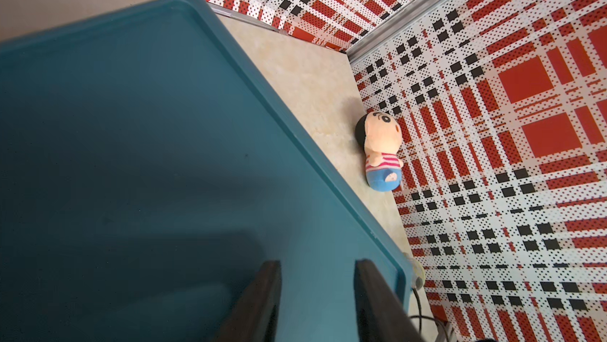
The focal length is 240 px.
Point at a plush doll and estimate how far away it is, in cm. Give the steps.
Pixel: (378, 130)
Endpoints: (372, 112), (392, 189)
Span in pixels = √((392 − 372)² + (189 − 112)²) = 80 px
Real span ≈ 16.5 cm
Distance from the camera = focal length × real span / span in pixels = 240 × 16.5 / 80 = 49.5 cm
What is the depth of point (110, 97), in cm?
9.2
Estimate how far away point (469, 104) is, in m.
0.565
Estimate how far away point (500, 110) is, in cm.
52.8
